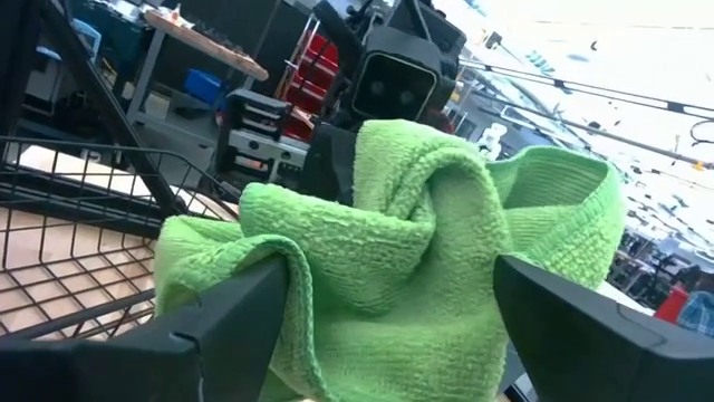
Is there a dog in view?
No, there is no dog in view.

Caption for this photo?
A gripper's wrist camera views a fuzzy green cloth in a cluttered workshop.

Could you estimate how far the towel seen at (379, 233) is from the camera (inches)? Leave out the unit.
4.0

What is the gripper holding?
It is holding a green towel between its dark fingers.

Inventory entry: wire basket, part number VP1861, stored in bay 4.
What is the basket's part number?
VP1861

